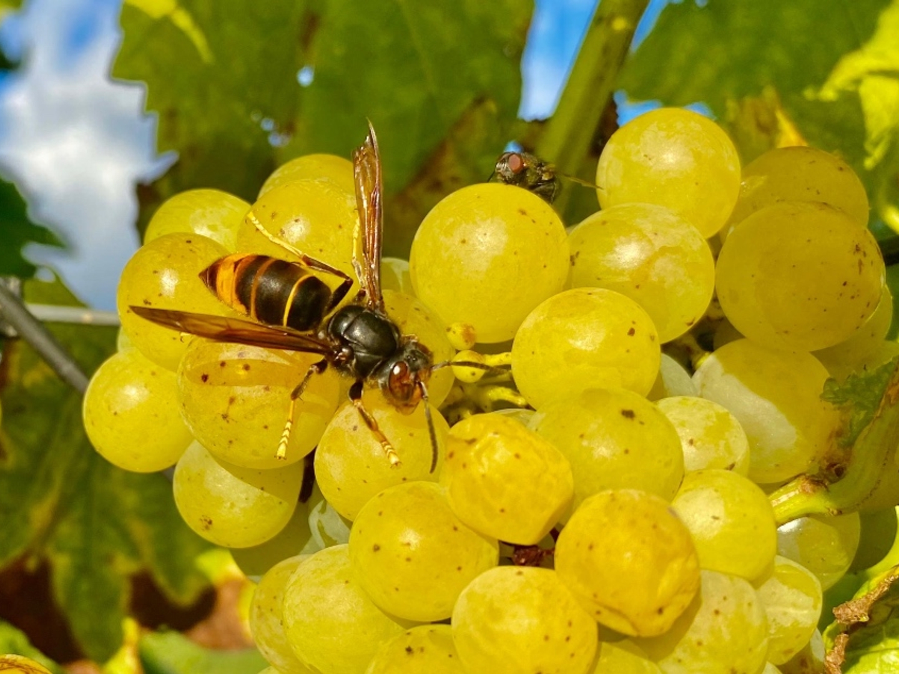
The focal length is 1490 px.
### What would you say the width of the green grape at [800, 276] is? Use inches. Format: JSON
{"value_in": 0.6}

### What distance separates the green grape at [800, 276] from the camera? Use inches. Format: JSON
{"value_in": 5.7}

